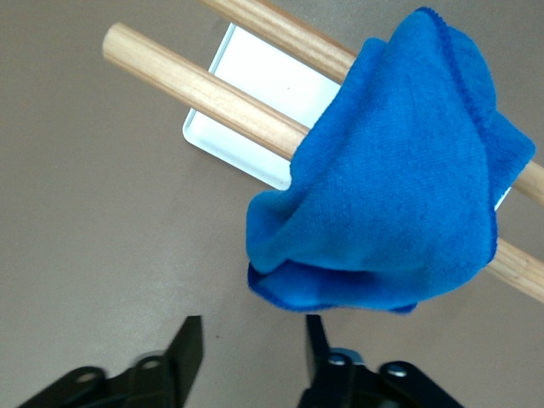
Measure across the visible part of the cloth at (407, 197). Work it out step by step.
True size ≈ 8.2 cm
Opposite edges: (312, 128), (492, 258)
Apparent size = √((492 - 312)² + (258 - 128)²) = 222 px
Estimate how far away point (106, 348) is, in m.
0.294
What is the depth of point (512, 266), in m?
0.131
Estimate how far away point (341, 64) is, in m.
0.144
